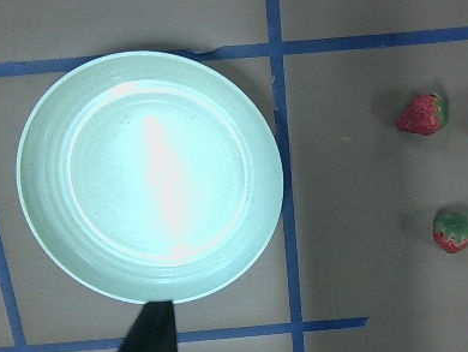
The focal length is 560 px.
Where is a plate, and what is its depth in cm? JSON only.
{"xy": [149, 176], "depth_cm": 43.7}
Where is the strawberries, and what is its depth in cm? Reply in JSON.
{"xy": [454, 231], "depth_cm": 44.0}
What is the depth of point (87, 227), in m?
0.444
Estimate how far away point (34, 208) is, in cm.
42.7
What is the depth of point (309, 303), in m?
0.482
